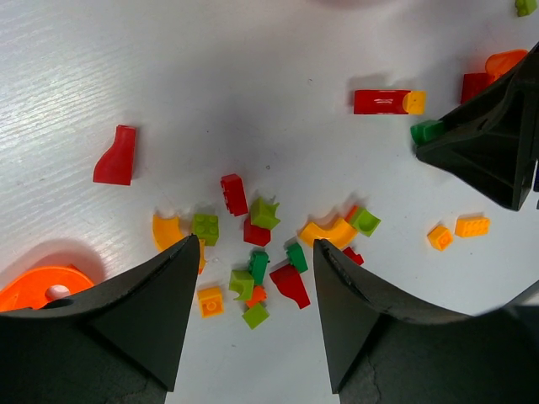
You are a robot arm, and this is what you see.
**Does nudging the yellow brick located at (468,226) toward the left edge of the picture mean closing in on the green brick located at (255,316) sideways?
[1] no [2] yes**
2

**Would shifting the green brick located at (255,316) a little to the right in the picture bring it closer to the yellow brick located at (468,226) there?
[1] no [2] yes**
2

